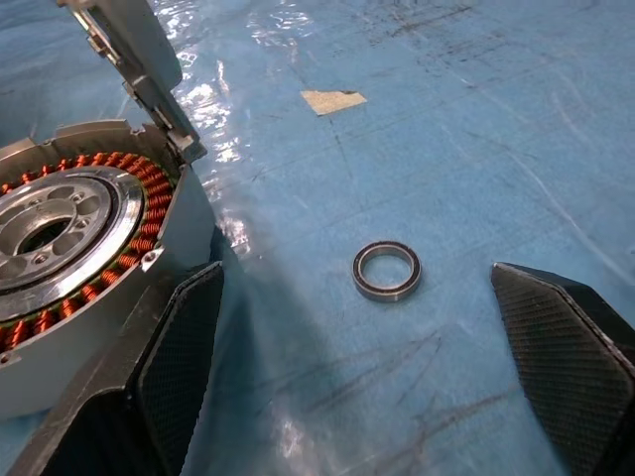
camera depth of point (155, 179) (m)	0.119
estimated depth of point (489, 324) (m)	0.103
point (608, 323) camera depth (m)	0.066
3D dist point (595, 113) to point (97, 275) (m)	0.188
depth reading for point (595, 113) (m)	0.155
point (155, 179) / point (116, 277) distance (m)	0.036
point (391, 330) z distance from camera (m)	0.106
